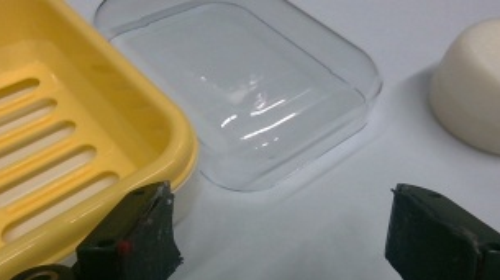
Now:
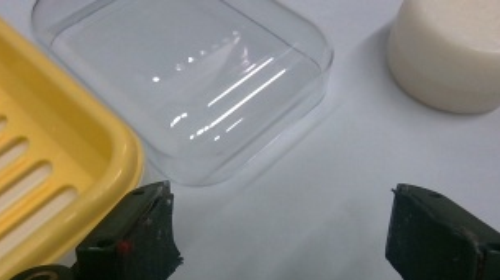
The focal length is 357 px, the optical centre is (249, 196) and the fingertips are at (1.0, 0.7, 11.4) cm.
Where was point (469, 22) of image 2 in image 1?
out of view
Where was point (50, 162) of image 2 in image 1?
[94, 148]
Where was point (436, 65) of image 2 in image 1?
[484, 103]
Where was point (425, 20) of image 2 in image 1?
[474, 59]
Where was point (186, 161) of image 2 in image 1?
[231, 162]
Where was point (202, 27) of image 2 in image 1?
[255, 46]
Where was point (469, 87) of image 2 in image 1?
out of view
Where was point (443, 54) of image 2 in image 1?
[492, 93]
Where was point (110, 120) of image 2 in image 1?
[171, 109]
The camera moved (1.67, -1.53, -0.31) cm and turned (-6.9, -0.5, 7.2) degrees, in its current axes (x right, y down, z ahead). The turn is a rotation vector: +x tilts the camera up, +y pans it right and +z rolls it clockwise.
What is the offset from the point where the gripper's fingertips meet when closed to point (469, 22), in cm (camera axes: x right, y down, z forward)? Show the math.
In image 1: out of view, so can't triangulate
Estimated depth ~ 13.9 cm
Right of the camera ~ 8.7 cm
Down from the camera ~ -6.9 cm
Offset = (right, down, depth) - fingertips = (8.7, -6.9, 13.9) - (1.0, 0.7, 11.4) = (7.7, -7.6, 2.5) cm
If I closed now, would that point be between the fingertips? no
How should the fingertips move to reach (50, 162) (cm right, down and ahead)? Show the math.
In image 1: (94, 148)
Lens distortion: small
With the camera's turn undone = (94, 148) rotated by (6.9, 0.5, -7.2) degrees = (87, 124)
Disparity in y = 124 - 162 = -38 px
Pixels from centre = 124 - 196 = -72 px
Depth = (focal length * move down - pixels from centre * move ahead) / disparity = (357 * (-1.53) - (-72) * (-0.31)) / (-38) = (-546.21 - 22.32) / (-38) = -568.53 / (-38) = 15.0 cm
Right of the camera = (x - centre x) * depth / focal length = (50 - 249) * 15.0 / 357 = -8.4 cm
Down from the camera = (y - centre y) * depth / focal length = (162 - 196) * 15.0 / 357 = -1.4 cm
Offset = (right, down, depth) - fingertips = (-8.4, -1.4, 15.0) - (1.0, 0.7, 11.4) = (-9.4, -2.1, 3.6) cm
If I closed now, would that point be between the fingertips? no
